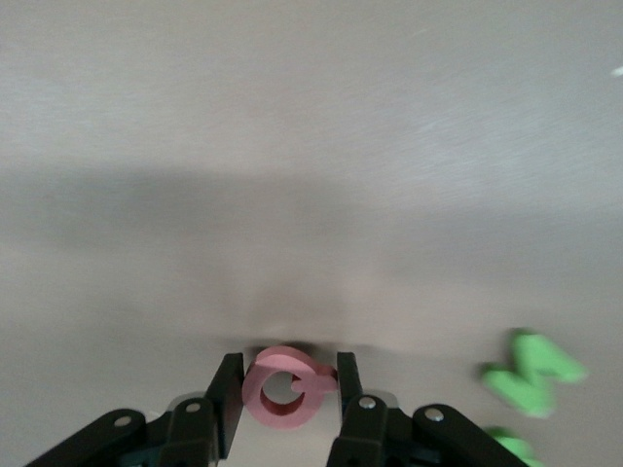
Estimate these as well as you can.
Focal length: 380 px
Q1. The red letter at pixel (286, 385) is how far from the camera in centimeters?
A1. 16.6 centimetres

Q2. Which is the far one, point (179, 428) or point (336, 115)?
A2. point (336, 115)

Q3. point (554, 17) further from lens than point (343, 430)
A3. yep

Q4. quick q: point (349, 312) under 36 centimetres from the cam?
A4. yep

Q5. Has point (392, 47) got more than 31 centimetres of space between it and the camera?
A5. nope

Q6. If I drew a straight line from point (343, 430) to the red letter at pixel (286, 385), how long would it be in centimeters?
A6. 6.8 centimetres

Q7. How far is point (410, 341) from where the picture was taken in centimeters?
A7. 16.6 centimetres

